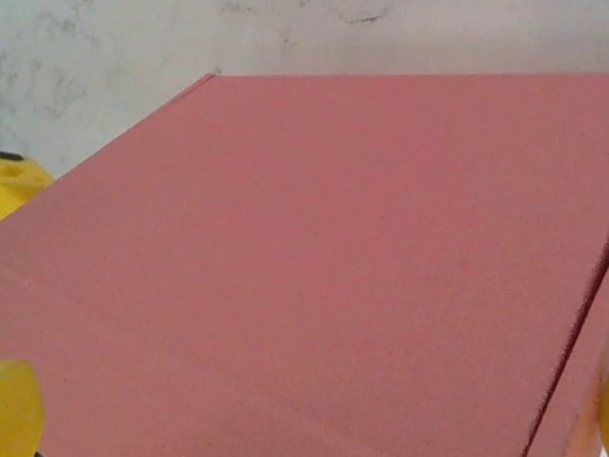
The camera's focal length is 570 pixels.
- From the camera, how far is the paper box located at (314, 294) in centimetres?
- Approximately 11.8 centimetres.
